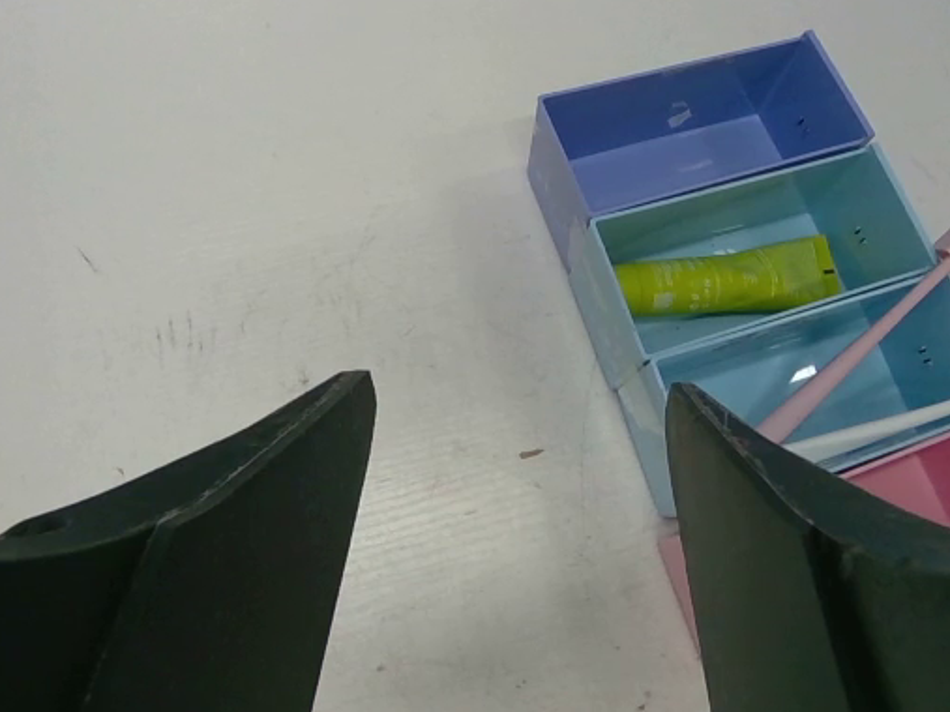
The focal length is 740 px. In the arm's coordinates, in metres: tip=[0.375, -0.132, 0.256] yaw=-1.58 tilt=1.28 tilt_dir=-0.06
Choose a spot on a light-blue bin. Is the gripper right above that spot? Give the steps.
Light-blue bin: at (939, 343)
Spot straight below the gripper: (468, 525)
Gap right in the image ≈ 0.238 m
Gap up in the image ≈ 0.090 m
Image right, in the arm's axes = (cos(yaw), sin(yaw)) = (cos(-1.58), sin(-1.58)) = (-0.009, -1.000)
Image up, in the arm's axes = (-sin(yaw), cos(yaw)) = (1.000, -0.009)
Move = gap right × image right + gap up × image up = 0.238 × (-0.009, -1.000) + 0.090 × (1.000, -0.009) = (0.088, -0.239) m
Goal = tip + move = (0.375, -0.132) + (0.088, -0.239) = (0.463, -0.371) m
Length of the move = √(0.088² + (-0.239)²) = 0.255 m
Lined up (within 0.02 m)? 0.255 ≥ 0.02, so no
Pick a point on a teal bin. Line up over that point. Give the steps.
Teal bin: at (864, 218)
Spot straight below the gripper: (468, 525)
Gap right in the image ≈ 0.209 m
Gap up in the image ≈ 0.163 m
Image right, in the arm's axes = (cos(yaw), sin(yaw)) = (cos(-1.58), sin(-1.58)) = (-0.009, -1.000)
Image up, in the arm's axes = (-sin(yaw), cos(yaw)) = (1.000, -0.009)
Move = gap right × image right + gap up × image up = 0.209 × (-0.009, -1.000) + 0.163 × (1.000, -0.009) = (0.161, -0.210) m
Goal = tip + move = (0.375, -0.132) + (0.161, -0.210) = (0.536, -0.342) m
Length of the move = √(0.161² + (-0.210)²) = 0.265 m
Lined up to begin with (within 0.02 m)? 0.265 ≥ 0.02, so no
